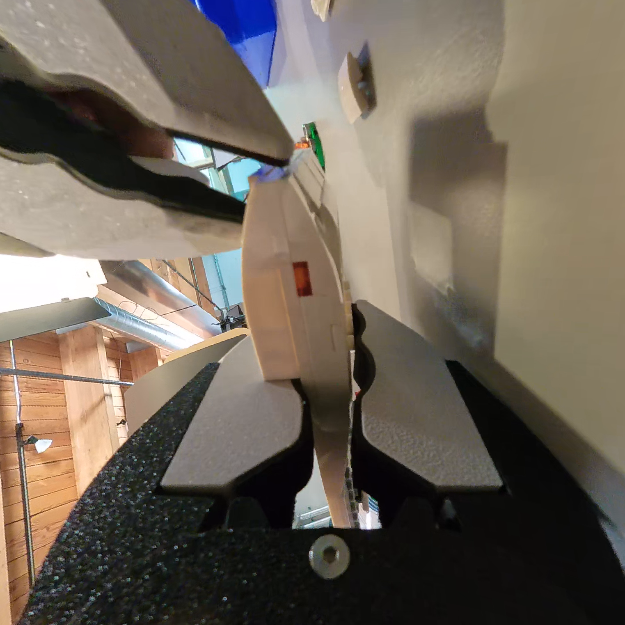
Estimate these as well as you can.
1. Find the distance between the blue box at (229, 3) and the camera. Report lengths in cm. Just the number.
24.3
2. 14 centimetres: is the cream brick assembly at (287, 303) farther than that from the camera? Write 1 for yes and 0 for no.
0
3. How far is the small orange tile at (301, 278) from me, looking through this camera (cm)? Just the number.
7.3
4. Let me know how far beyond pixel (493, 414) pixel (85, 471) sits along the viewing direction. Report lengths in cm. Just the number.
316.8
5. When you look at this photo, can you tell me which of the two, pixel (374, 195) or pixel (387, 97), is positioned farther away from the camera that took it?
pixel (374, 195)
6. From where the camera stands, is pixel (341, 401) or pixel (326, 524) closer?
pixel (341, 401)
